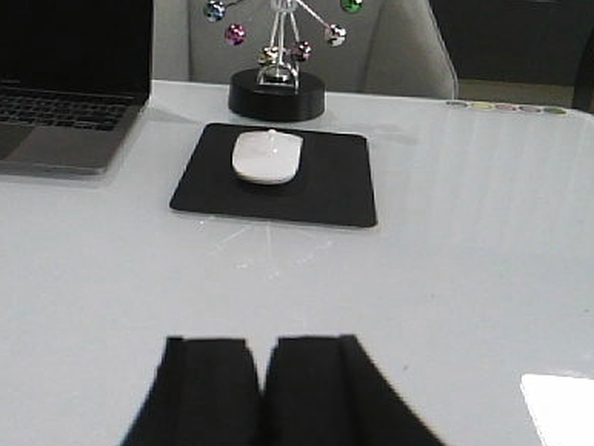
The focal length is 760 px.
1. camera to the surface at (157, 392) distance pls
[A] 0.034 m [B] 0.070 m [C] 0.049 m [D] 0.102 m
D
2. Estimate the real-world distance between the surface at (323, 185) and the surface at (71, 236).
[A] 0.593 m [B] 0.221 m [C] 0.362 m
B
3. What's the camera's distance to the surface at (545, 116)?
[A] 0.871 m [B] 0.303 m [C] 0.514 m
A
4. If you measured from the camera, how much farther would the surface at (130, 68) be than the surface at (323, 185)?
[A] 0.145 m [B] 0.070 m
A
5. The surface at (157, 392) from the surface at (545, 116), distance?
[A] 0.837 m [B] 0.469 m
A
